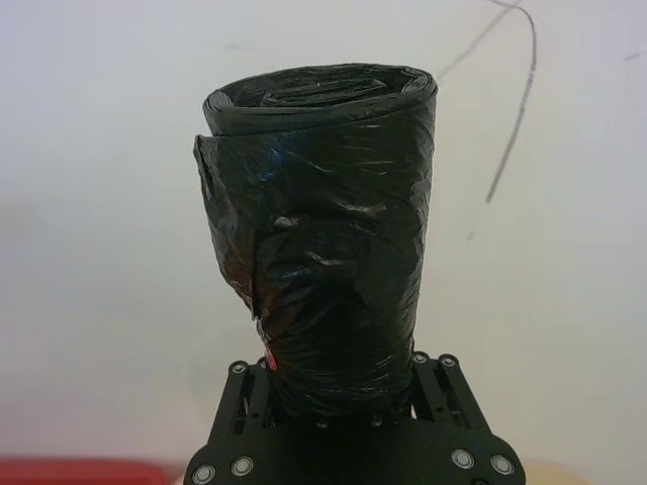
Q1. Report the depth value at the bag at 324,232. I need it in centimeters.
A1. I'd estimate 8.3 centimeters.

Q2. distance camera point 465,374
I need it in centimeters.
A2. Depth: 28.7 centimeters.

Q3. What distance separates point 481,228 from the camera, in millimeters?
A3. Somewhere near 244 millimeters.

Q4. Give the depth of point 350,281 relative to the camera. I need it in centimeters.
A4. Point 350,281 sits about 8.8 centimeters away.

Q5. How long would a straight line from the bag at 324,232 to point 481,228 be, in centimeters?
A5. Looks like 18.8 centimeters.

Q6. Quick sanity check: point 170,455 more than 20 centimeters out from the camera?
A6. yes

